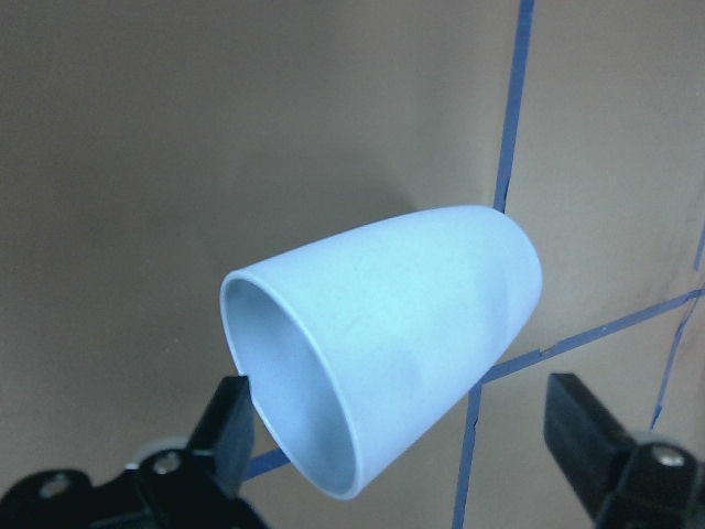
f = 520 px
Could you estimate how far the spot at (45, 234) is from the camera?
15.3 cm
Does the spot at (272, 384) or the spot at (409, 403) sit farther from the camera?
the spot at (272, 384)
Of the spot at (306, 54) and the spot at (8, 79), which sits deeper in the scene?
the spot at (306, 54)
